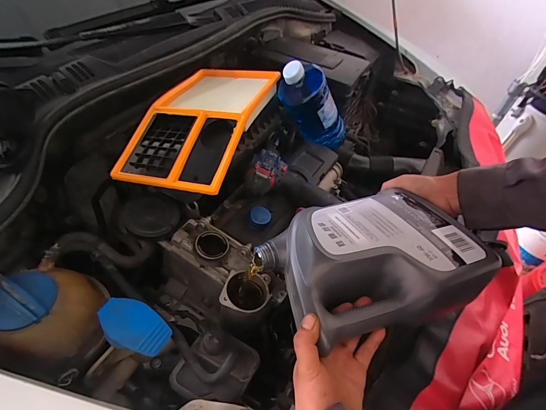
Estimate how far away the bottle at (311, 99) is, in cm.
68.5
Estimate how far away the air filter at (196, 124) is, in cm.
55.9
